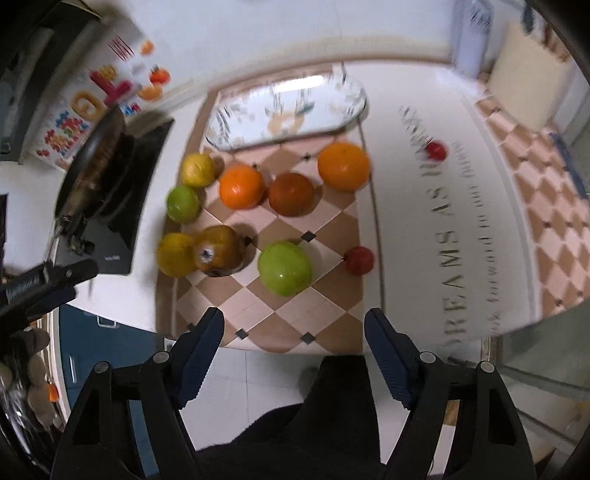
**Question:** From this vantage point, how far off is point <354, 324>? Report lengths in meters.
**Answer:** ~0.237m

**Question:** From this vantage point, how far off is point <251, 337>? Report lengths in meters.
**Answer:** ~0.263m

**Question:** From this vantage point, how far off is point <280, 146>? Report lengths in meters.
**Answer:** ~0.332m

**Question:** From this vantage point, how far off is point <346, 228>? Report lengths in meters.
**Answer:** ~0.270m

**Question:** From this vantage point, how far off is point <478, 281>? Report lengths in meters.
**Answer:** ~0.206m

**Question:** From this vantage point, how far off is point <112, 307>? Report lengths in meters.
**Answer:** ~0.354m

